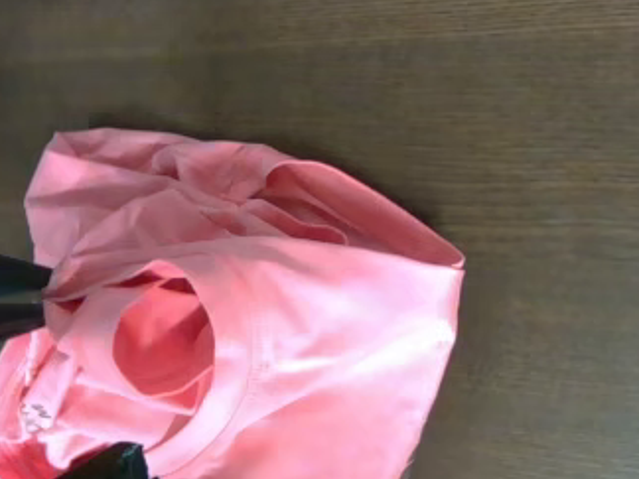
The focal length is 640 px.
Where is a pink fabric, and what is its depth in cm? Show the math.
Location: (239, 347)
Edges: (47, 291), (430, 401)
Apparent span = √((430 − 47)² + (401 − 291)²) = 398 px
Physical span ≈ 17.1 cm
Depth = focal length × physical span / apparent span = 640 × 17.1 / 398 = 27.5 cm
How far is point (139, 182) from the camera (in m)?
0.33
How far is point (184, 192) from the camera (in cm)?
31.0
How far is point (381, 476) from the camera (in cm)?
28.0
